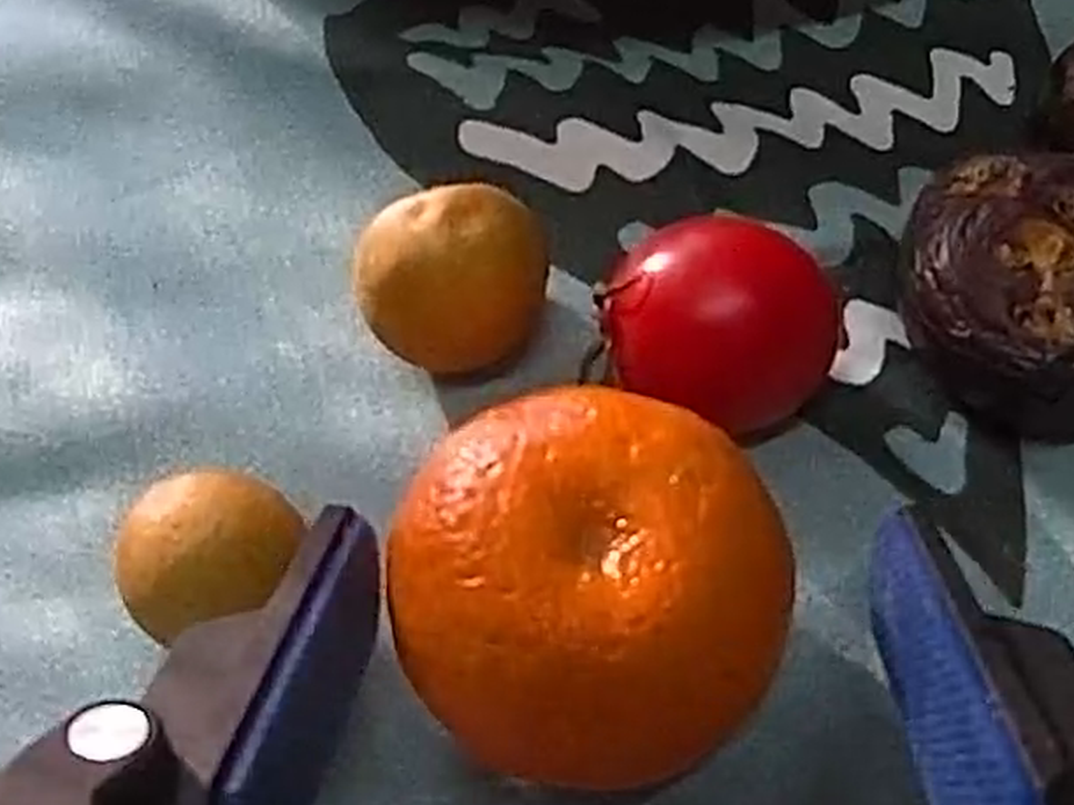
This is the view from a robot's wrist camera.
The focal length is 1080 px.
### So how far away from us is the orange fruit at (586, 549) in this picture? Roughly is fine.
11 cm

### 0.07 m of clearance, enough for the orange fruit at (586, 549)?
yep

